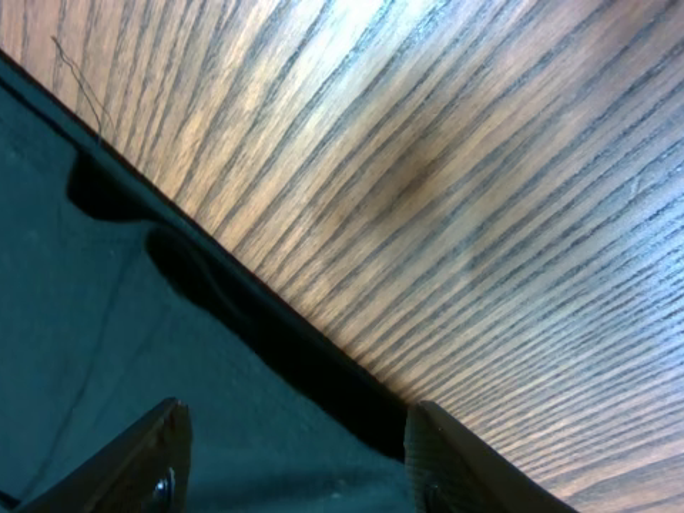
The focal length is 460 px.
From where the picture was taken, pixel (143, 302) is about 0.175 metres away.
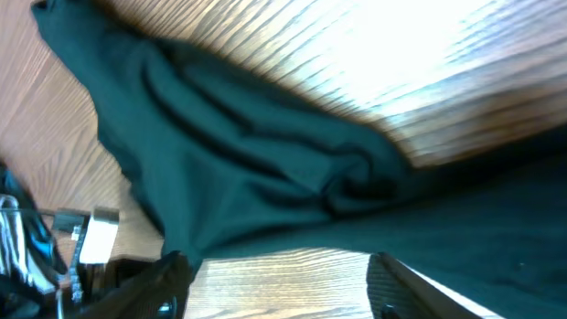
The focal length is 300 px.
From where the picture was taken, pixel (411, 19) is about 0.174 metres away.
